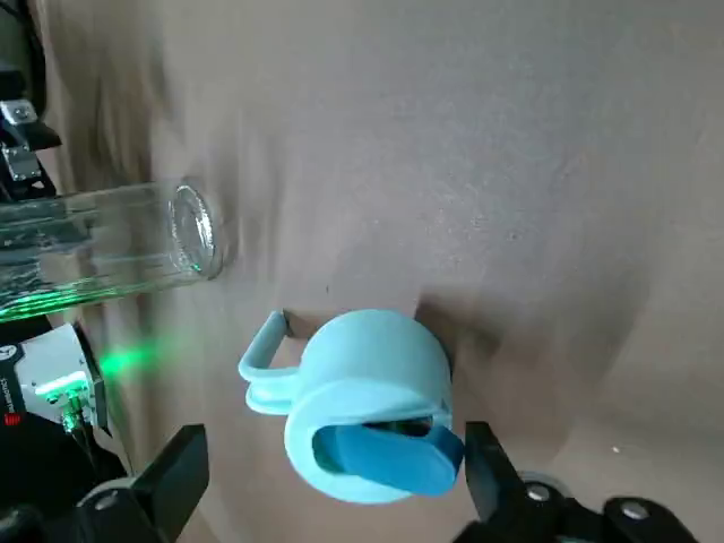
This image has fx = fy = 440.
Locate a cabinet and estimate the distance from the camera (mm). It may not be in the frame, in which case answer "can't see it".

can't see it

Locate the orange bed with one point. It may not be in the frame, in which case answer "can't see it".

can't see it

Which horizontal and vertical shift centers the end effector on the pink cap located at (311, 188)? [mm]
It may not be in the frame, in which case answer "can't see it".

can't see it

